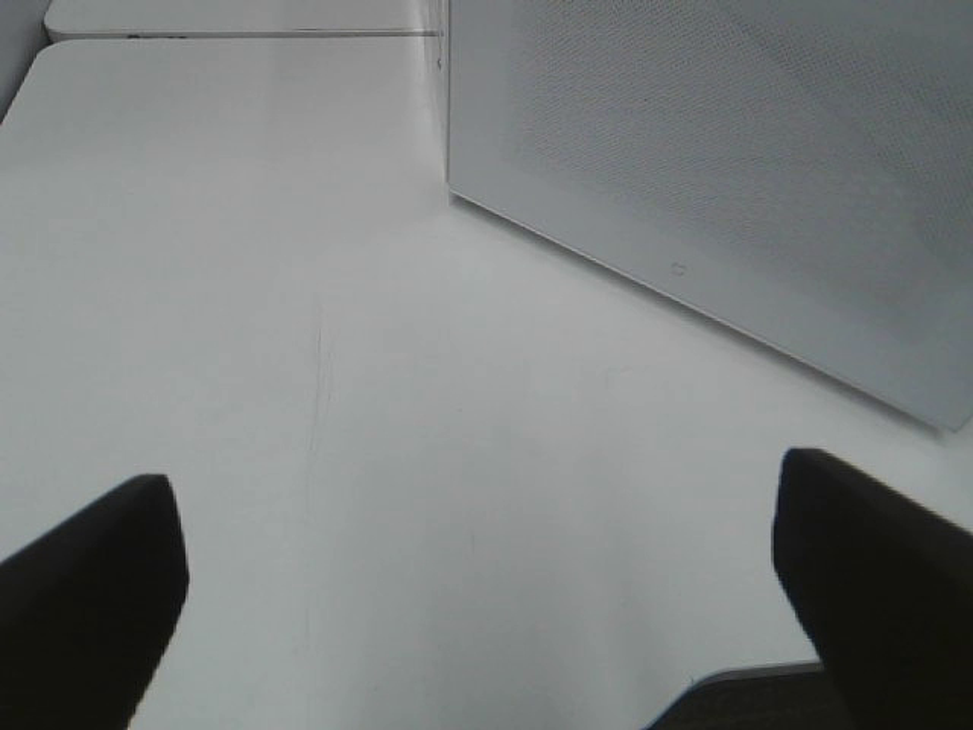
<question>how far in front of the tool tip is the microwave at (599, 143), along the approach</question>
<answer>0.314m along the approach axis.</answer>
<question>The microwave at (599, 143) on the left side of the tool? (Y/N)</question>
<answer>N.</answer>
